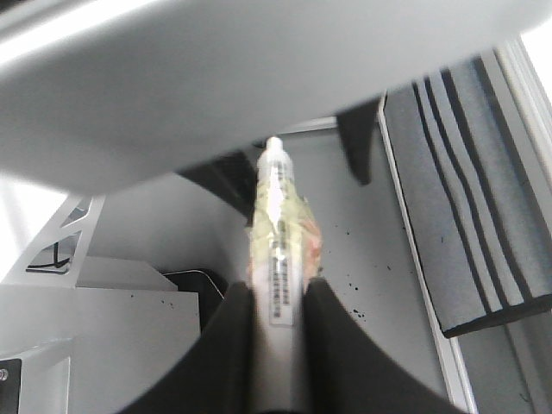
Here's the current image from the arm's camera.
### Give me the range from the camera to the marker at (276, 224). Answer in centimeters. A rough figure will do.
Estimated at 12 cm.

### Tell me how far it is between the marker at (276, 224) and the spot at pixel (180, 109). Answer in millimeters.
Best guess: 81 mm.

